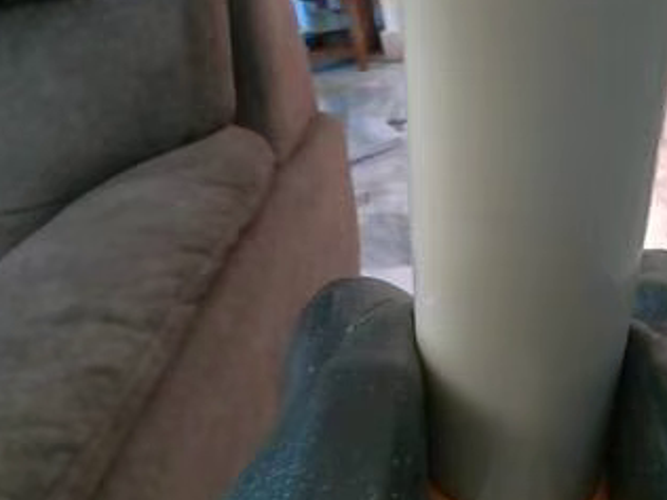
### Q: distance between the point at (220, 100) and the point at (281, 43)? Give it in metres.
0.155 m.

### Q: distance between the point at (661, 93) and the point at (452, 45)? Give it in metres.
0.018 m.

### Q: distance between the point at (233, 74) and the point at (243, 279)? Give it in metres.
0.287 m.

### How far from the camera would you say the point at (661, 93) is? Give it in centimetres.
6.6 cm.

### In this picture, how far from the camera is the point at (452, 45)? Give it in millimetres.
63 mm.

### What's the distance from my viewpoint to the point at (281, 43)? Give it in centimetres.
113.3 cm.

